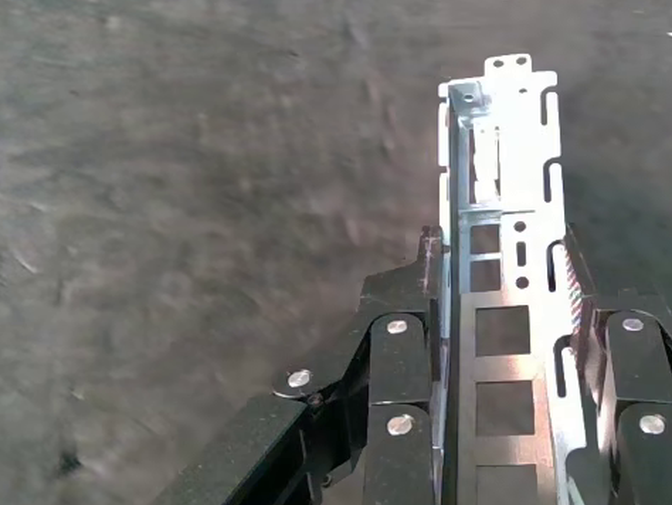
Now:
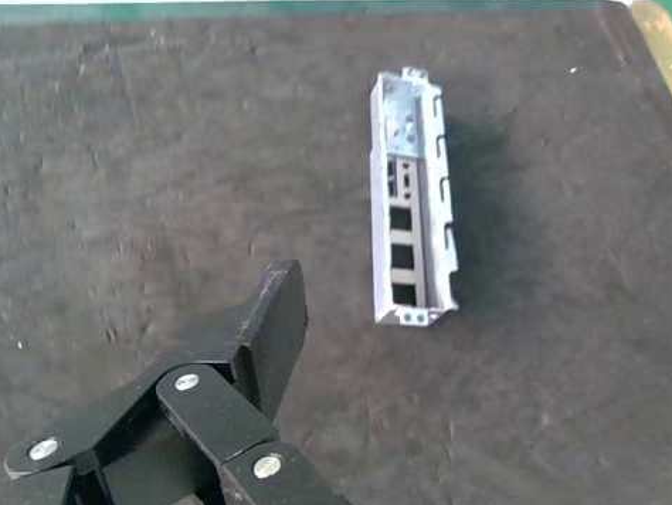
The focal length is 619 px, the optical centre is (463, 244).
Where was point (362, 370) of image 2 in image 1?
hidden
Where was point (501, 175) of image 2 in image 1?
hidden
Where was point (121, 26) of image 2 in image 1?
out of view
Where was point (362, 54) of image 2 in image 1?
out of view
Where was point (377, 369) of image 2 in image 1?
hidden
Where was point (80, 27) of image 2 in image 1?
out of view
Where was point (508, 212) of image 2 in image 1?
hidden
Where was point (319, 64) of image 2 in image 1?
out of view
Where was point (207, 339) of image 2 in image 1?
on the gripper
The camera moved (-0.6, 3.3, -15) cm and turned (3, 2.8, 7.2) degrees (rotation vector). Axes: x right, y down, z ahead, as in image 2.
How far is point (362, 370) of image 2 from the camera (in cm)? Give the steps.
Same point in image 1: hidden, so can't triangulate
Depth by eye ≈ 33.8 cm
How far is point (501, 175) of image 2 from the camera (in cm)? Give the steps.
Same point in image 1: hidden, so can't triangulate
Depth by eye ≈ 40.9 cm
